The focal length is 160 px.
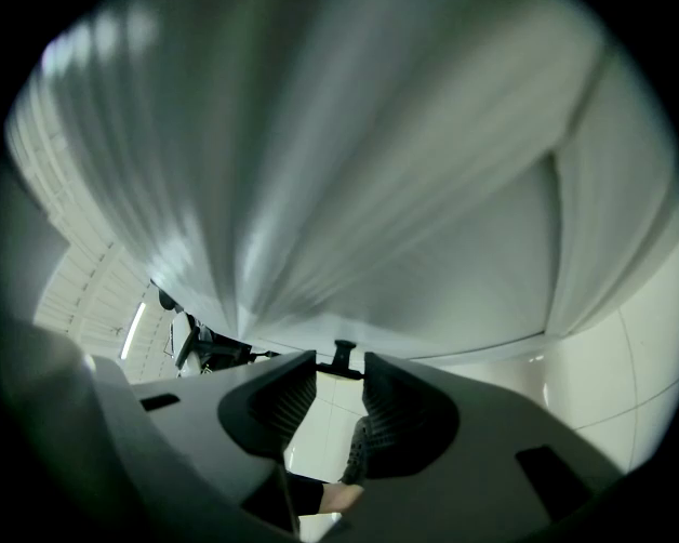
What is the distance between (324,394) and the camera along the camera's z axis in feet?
1.91

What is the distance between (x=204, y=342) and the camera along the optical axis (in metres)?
0.64

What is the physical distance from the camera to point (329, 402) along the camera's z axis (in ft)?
1.79

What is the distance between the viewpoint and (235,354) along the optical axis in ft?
2.30

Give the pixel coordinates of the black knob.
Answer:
[344, 349]

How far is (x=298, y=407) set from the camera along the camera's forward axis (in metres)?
0.08

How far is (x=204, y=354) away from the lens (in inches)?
24.90
